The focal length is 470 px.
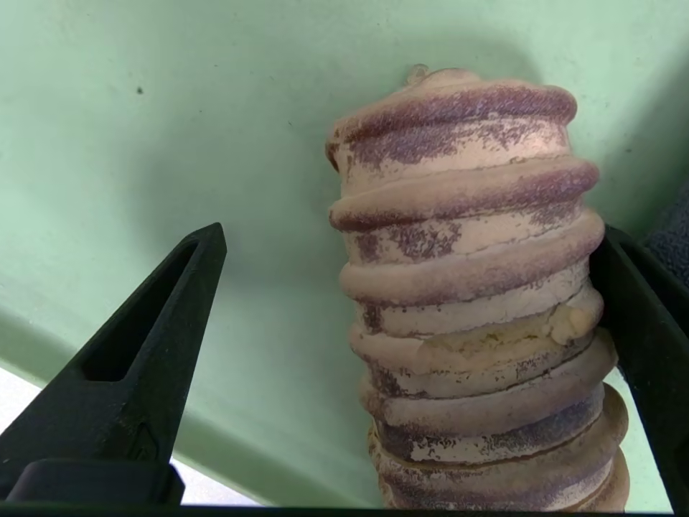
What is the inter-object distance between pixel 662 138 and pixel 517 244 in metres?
0.072

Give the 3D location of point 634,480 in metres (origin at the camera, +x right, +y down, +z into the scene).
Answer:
(0.100, 0.077, 0.155)

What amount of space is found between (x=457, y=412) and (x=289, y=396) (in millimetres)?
63

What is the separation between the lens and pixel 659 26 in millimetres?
120

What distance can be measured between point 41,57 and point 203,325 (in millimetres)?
86

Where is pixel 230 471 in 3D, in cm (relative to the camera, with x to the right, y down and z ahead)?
(-3.6, 6.8, 14.9)

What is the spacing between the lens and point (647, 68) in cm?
12.3

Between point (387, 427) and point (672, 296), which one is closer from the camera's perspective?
point (672, 296)

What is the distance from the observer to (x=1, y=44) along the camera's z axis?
124mm

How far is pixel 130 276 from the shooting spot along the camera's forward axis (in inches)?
5.50

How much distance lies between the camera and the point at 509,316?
9.5 cm

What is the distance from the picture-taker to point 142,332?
0.289 feet

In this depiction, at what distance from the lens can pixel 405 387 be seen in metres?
0.108

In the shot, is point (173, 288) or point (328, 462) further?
point (328, 462)

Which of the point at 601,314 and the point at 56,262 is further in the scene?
the point at 56,262

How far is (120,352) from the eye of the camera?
8.3cm

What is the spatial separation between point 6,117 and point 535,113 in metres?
0.136
